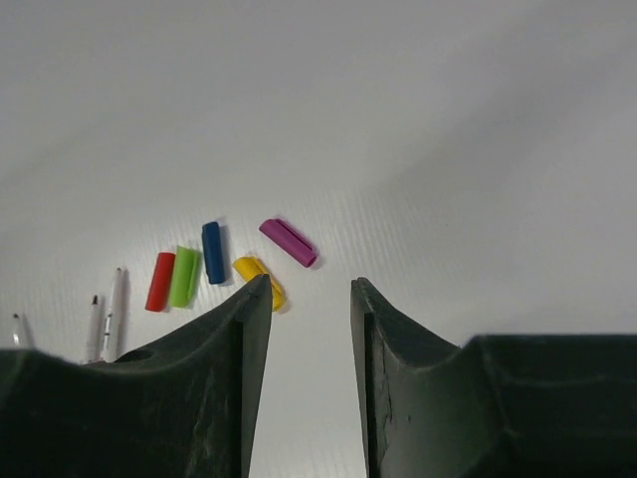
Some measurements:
Question: The pen at pixel x=106, y=349, left of the hand or right of it?
Answer: Left

Question: How far am I from the yellow cap, measured at the fingertips?
Answer: About 118 mm

Question: gripper axis vs the magenta: inside 30 mm? Return a boolean.
Answer: False

Question: What is the forward (approach-axis) distance from the jaw tips to the pen at pixel x=106, y=349?
Answer: About 28 mm

